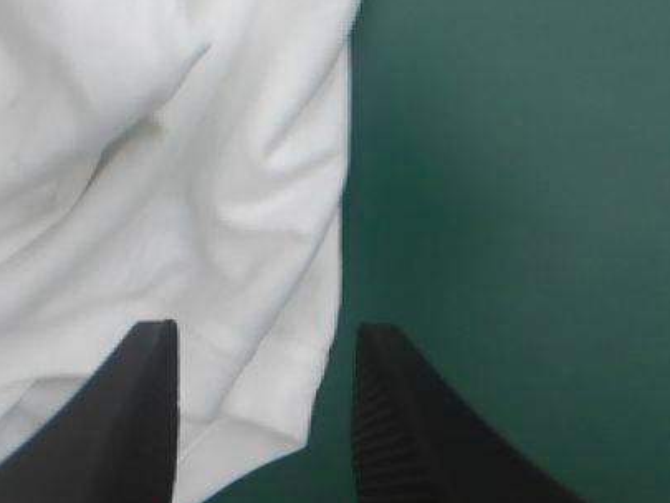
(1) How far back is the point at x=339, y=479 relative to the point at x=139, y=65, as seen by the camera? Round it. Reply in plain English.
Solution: Close to 0.04 m.
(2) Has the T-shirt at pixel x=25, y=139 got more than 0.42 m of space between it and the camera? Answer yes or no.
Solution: no
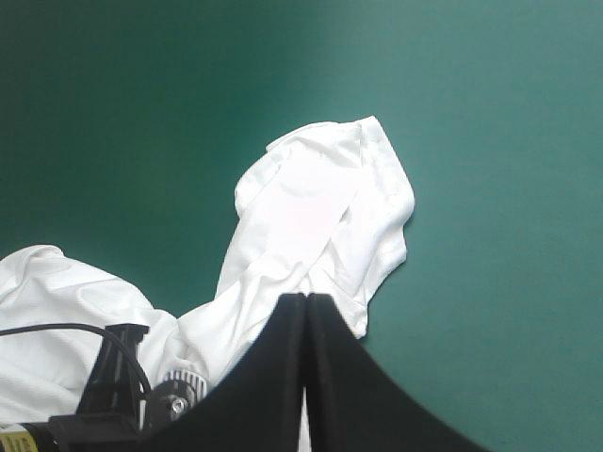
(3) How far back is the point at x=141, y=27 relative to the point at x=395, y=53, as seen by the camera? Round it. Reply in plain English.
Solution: Close to 0.09 m.
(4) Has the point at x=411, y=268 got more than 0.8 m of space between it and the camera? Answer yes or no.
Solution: no
